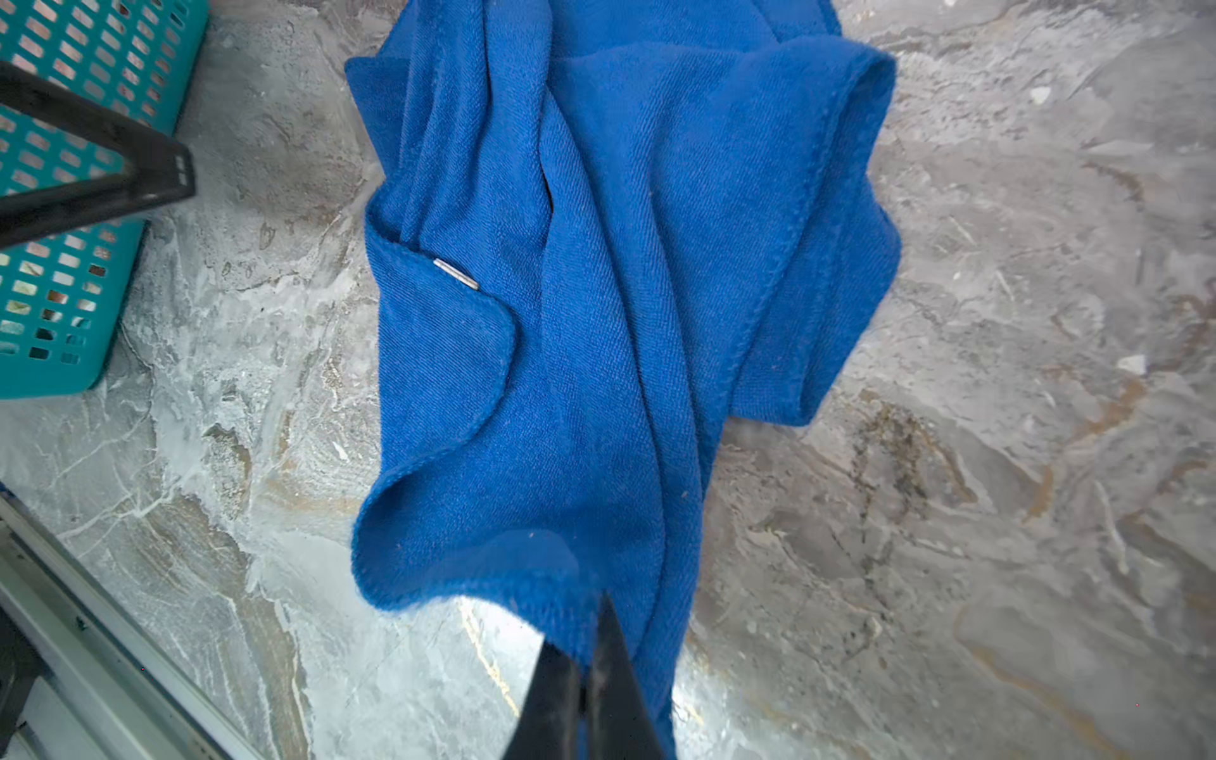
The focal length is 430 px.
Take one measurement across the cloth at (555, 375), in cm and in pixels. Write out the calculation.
True size ≈ 18.4 cm
Endpoints: (380, 375), (835, 375)
Size in pixels = 835 - 380 = 455 px
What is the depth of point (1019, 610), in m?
0.12
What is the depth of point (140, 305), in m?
0.28
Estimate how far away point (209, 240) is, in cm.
26.6
